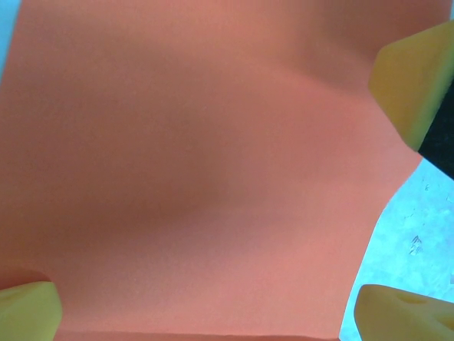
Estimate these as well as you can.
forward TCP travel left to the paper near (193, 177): 3.0 cm.
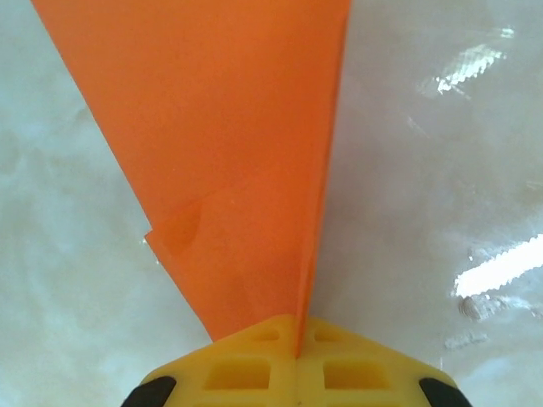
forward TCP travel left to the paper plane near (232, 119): 2.8 cm.
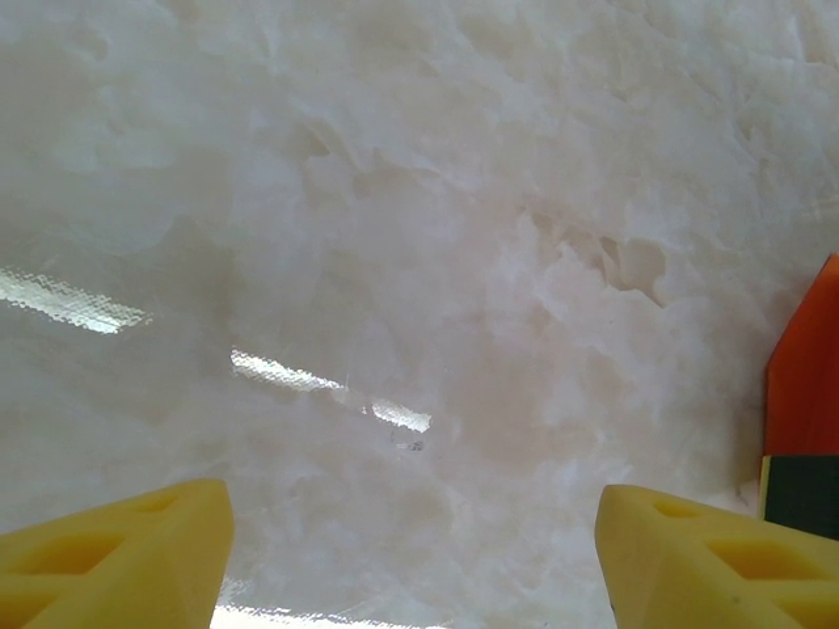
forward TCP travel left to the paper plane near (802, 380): 15.3 cm.
